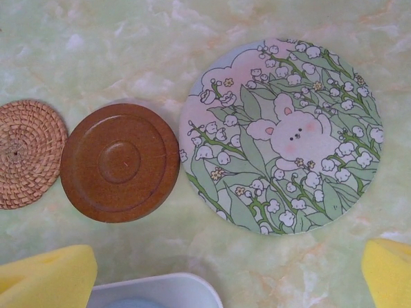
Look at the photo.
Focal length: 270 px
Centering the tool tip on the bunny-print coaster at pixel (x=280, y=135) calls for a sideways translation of 1.9 inches to the right.
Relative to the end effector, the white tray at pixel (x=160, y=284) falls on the left.
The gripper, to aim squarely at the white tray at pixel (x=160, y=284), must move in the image down.
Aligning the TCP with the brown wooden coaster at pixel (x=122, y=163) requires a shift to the left.
